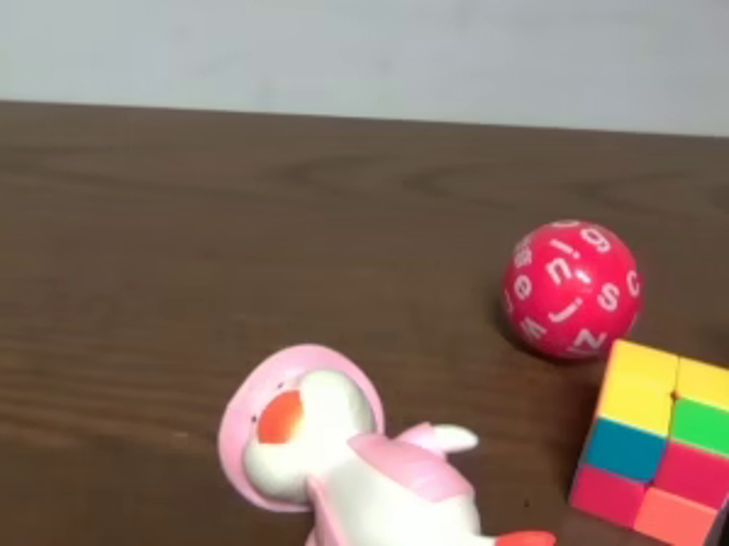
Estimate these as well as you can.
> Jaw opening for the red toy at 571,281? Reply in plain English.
A grasp on the red toy at 571,281 requires a jaw opening of about 59 millimetres.
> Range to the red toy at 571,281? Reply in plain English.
The distance between the lens and the red toy at 571,281 is 345 millimetres.
